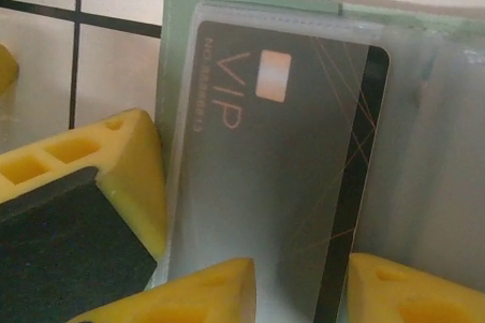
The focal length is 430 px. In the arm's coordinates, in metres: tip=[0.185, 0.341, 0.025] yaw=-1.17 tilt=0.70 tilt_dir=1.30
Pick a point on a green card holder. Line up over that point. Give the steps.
Green card holder: at (259, 1)
Going straight down, the gripper lands at: (325, 262)
Gap right in the image ≈ -0.018 m
Gap up in the image ≈ 0.065 m
Image right, in the arm's axes = (cos(yaw), sin(yaw)) = (cos(-1.17), sin(-1.17)) = (0.390, -0.921)
Image up, in the arm's axes = (-sin(yaw), cos(yaw)) = (0.921, 0.390)
Move = gap right · image right + gap up · image up = -0.018 · (0.390, -0.921) + 0.065 · (0.921, 0.390) = (0.053, 0.042) m
Goal = tip + move = (0.185, 0.341) + (0.053, 0.042) = (0.238, 0.383) m
Distance to move = √(0.053² + 0.042²) = 0.068 m
Lined up before the move (within 0.02 m)? 0.068 ≥ 0.02, so no
